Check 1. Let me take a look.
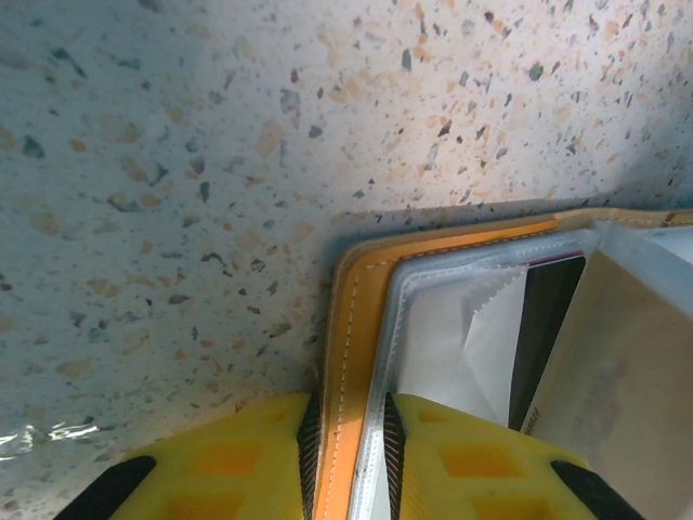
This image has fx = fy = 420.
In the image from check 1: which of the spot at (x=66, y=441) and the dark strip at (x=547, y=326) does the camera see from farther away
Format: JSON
{"estimate": "dark strip at (x=547, y=326)"}

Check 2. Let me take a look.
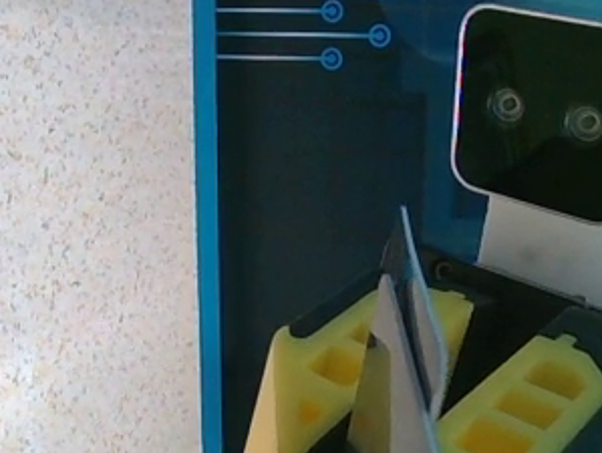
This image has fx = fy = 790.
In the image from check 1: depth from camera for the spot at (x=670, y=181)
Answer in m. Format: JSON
{"estimate_m": 0.127}

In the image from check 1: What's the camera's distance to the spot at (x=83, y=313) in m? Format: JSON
{"estimate_m": 0.062}

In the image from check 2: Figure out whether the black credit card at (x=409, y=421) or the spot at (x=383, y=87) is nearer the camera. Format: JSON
{"estimate": "black credit card at (x=409, y=421)"}

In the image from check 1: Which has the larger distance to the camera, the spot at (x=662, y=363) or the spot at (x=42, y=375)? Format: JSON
{"estimate": "spot at (x=662, y=363)"}

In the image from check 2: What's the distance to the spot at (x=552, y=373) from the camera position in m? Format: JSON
{"estimate_m": 0.142}

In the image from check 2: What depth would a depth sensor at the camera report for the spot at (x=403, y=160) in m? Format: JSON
{"estimate_m": 0.652}

